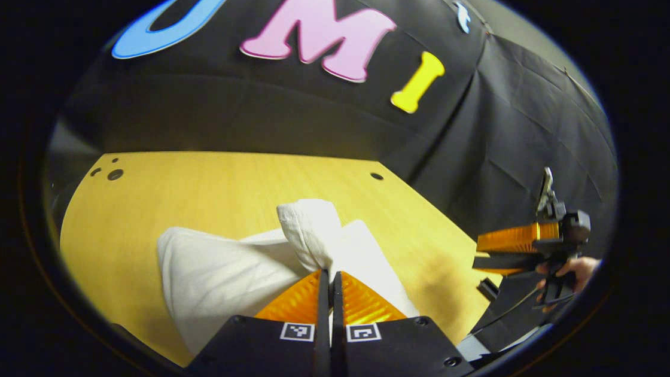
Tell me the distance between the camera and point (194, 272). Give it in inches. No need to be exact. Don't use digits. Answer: Six inches.
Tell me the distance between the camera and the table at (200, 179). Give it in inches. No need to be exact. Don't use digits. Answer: Fifteen inches.
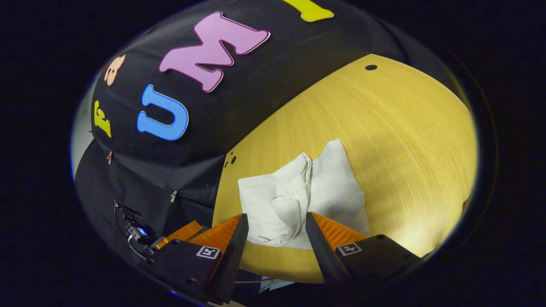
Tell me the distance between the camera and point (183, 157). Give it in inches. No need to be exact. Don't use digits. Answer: Thirty inches.
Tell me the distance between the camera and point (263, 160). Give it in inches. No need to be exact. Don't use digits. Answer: Twenty-one inches.
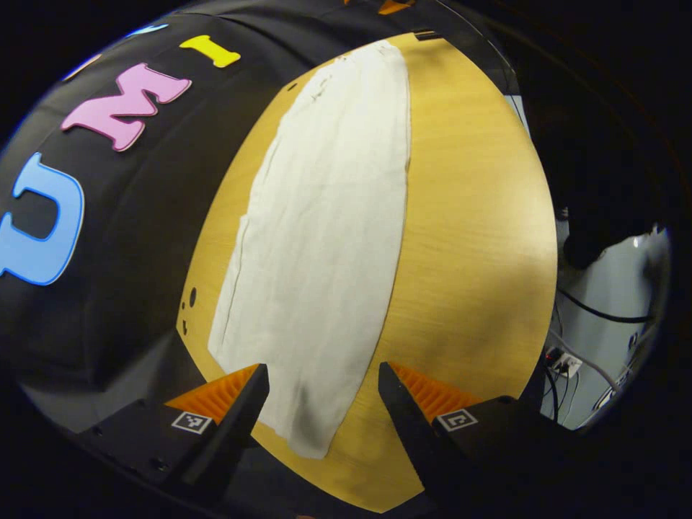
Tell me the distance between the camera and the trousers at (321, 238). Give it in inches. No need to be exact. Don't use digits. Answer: Nine inches.
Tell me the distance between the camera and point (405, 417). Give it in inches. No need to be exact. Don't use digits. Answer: Three inches.
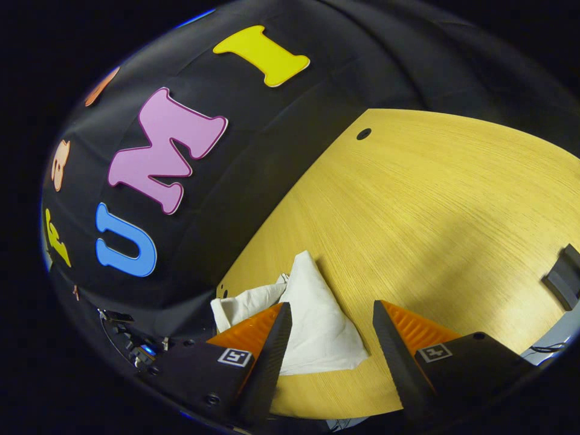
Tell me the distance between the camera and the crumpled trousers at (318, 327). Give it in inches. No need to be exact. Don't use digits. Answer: Ten inches.
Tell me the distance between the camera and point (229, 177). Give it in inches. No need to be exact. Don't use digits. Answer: Twenty-four inches.
